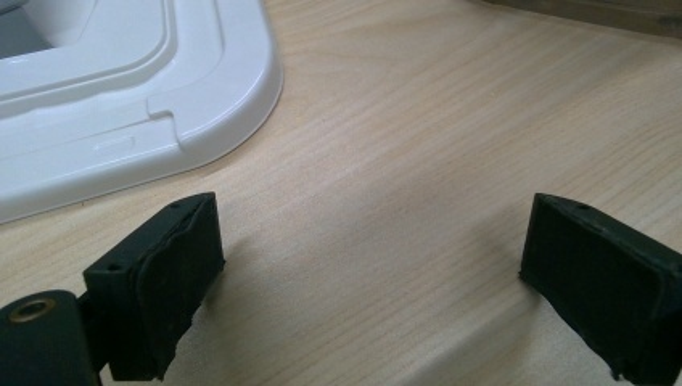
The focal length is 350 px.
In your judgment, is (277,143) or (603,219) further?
(277,143)

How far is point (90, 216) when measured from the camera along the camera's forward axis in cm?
10.8

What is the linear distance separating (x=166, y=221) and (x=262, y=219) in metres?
0.036

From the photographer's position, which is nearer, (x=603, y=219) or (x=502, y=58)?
(x=603, y=219)

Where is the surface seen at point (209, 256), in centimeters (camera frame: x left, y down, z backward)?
(3.1, 1.5, -8.3)

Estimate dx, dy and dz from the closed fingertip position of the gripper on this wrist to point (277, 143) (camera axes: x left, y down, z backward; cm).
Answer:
(3.2, -2.4, -0.7)

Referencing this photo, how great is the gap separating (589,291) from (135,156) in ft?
0.403

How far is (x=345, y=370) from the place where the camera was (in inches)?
3.52

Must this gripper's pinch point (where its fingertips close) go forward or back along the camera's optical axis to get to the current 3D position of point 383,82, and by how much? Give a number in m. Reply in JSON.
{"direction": "forward", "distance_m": 0.020}

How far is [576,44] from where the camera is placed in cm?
14.3

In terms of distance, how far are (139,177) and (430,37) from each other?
0.123m

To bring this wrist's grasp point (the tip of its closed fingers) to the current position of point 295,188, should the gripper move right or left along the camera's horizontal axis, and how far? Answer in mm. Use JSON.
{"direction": "left", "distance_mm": 24}

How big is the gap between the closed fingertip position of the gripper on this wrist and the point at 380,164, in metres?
0.018

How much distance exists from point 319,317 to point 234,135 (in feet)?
0.210

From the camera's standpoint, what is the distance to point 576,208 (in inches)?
3.00

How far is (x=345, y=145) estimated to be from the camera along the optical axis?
0.121m

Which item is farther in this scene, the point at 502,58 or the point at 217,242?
the point at 502,58

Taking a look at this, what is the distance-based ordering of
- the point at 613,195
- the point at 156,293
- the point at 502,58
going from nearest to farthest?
1. the point at 156,293
2. the point at 613,195
3. the point at 502,58

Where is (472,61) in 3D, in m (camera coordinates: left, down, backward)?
(-0.052, -0.052, -0.139)

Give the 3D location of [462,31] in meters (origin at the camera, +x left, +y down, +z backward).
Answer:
(-0.051, -0.069, -0.147)

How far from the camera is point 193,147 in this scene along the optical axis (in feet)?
0.360

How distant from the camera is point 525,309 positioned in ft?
0.316

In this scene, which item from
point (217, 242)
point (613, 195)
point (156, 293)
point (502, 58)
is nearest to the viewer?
point (156, 293)

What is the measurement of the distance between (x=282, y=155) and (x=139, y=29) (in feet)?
0.246

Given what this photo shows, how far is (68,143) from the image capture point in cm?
10.9

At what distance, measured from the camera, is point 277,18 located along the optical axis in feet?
0.493

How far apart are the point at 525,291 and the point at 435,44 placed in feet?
0.331
